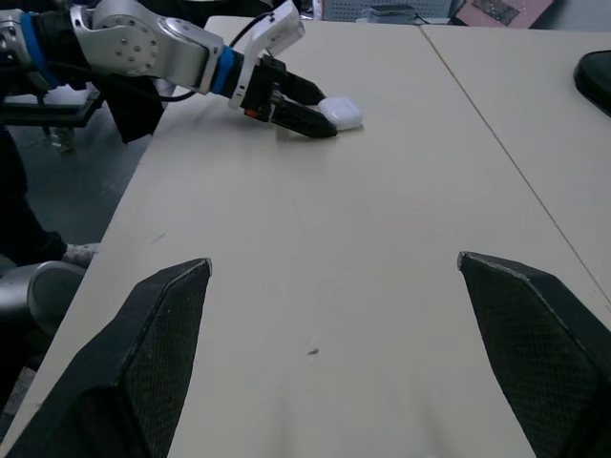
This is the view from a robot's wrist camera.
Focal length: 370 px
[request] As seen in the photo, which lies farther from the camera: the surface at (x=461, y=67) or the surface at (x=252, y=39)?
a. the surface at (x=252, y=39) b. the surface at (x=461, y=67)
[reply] b. the surface at (x=461, y=67)
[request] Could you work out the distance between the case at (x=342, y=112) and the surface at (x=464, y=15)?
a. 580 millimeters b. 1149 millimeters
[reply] b. 1149 millimeters
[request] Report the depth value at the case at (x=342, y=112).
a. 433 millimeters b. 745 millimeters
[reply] a. 433 millimeters
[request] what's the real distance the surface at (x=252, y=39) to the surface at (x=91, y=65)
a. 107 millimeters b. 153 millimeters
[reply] b. 153 millimeters
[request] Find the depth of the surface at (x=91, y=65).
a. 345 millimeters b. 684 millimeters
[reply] a. 345 millimeters
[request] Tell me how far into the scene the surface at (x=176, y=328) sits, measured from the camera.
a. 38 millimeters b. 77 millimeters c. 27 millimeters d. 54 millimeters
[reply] b. 77 millimeters
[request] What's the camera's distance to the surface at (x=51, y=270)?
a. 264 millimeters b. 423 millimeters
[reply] b. 423 millimeters
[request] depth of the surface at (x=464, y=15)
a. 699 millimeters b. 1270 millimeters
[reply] b. 1270 millimeters
